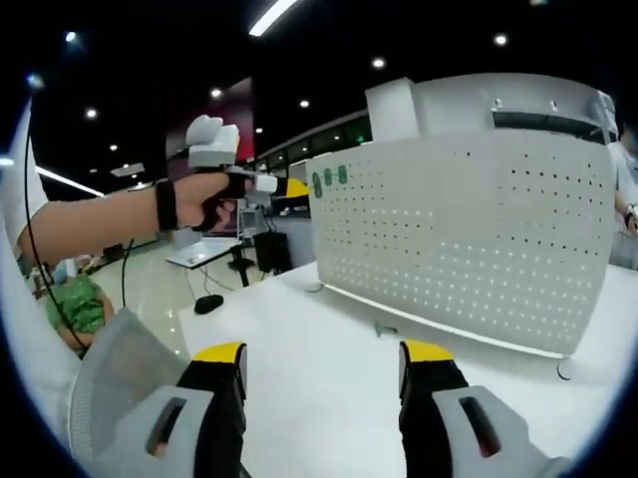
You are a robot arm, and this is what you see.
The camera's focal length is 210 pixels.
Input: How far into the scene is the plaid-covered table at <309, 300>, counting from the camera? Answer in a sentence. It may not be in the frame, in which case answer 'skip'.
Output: skip
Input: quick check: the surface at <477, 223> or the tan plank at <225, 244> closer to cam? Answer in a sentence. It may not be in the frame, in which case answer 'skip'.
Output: skip
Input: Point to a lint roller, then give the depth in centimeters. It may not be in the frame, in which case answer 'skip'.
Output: skip
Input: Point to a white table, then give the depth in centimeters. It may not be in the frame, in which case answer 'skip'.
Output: <319, 329>, 42.8 centimetres
